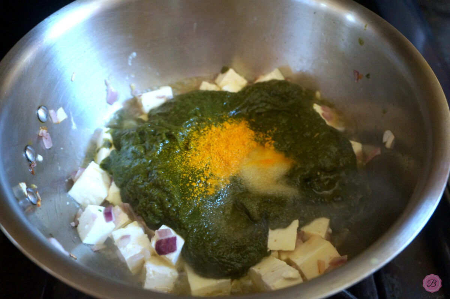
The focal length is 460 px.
distance camera the yellow spice powder at <219, 152>
Use millimeters. Number only.

268

Check the length of the white paneer cube at <132, 245>. Use millimeters. Number only.

26

What would you say the width of the green puree mound is? Use millimeters. Number only.

140

depth of the white paneer cube at <132, 245>
Use millimeters. Number only.

246

Any idea how wide the white paneer cube at <132, 245> is? Use millimeters. Number only.

17

Where along the depth axis is the green puree mound, counting from the camera? Use millimeters. Number only.

258

